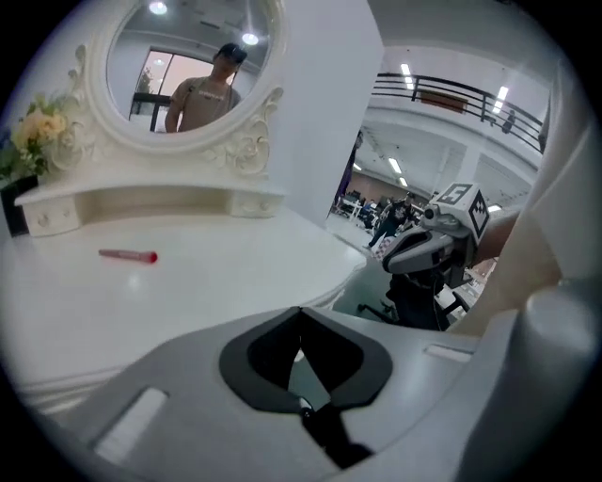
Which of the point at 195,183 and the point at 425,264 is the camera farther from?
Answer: point at 195,183
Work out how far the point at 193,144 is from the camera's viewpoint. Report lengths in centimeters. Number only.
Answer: 28.5
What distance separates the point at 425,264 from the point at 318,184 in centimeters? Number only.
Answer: 69.6
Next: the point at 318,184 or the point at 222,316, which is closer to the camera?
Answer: point at 222,316
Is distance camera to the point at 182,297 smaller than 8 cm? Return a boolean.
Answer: false
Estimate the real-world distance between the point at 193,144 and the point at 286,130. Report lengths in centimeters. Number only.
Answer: 33.1
